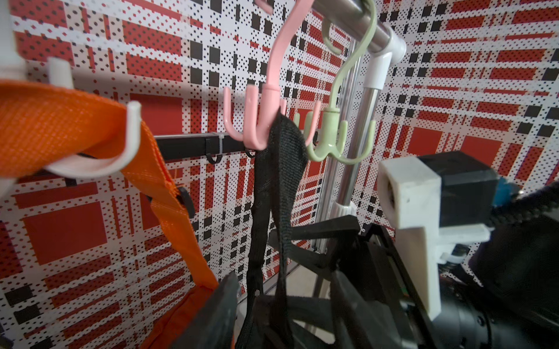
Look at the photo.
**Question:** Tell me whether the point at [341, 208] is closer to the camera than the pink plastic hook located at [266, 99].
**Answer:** No

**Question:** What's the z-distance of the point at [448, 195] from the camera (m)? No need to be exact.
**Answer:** That's 0.09 meters.

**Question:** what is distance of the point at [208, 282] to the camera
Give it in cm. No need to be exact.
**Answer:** 22 centimeters, roughly.

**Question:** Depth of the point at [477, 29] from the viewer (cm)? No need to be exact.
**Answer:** 45 centimeters from the camera.

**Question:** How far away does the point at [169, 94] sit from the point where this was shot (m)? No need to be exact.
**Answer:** 0.29 meters.

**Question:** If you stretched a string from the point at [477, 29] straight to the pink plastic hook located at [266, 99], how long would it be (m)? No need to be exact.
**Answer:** About 0.63 meters, straight-line.

